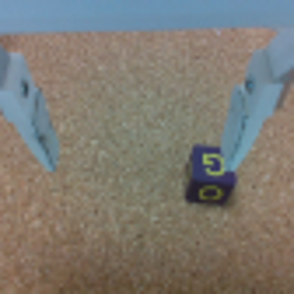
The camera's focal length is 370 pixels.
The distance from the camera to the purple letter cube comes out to 11 inches.
